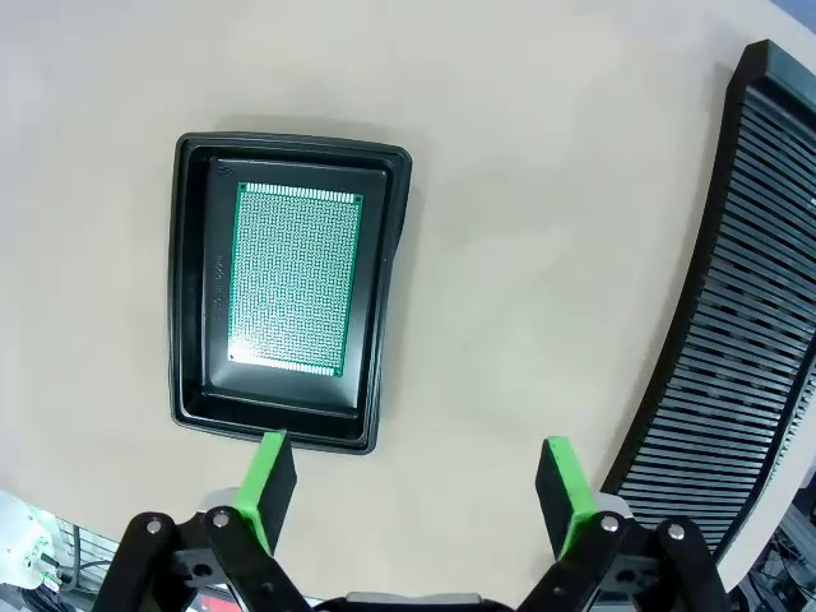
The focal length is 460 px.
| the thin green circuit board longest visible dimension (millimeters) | 119 |
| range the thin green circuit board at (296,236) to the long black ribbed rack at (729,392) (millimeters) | 335 |
